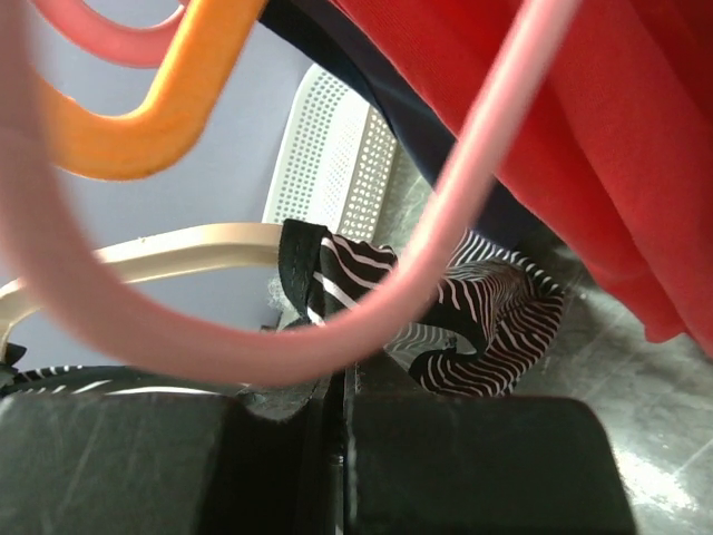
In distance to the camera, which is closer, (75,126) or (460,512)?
(460,512)

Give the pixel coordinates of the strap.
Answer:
(299, 262)

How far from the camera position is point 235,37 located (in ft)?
0.30

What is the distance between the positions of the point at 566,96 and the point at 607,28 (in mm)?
18

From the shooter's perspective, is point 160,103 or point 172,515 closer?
point 172,515

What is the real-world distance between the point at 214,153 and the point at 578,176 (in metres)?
0.69

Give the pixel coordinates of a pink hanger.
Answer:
(446, 234)

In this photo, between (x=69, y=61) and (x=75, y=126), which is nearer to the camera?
(x=75, y=126)

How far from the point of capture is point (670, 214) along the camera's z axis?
0.460 feet

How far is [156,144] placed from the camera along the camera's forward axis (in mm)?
90

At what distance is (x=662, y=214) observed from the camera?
14.1 cm

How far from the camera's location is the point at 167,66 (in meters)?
0.09

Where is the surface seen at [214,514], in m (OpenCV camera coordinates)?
(-0.011, 0.019, 0.032)

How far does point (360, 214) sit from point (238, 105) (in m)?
0.31

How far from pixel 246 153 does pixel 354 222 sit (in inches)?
11.17

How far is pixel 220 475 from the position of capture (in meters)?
0.03

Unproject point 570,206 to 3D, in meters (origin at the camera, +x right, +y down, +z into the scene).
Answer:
(0.075, -0.021, 0.158)

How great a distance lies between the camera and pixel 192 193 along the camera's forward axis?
0.73 m

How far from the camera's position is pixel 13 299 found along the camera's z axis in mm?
227
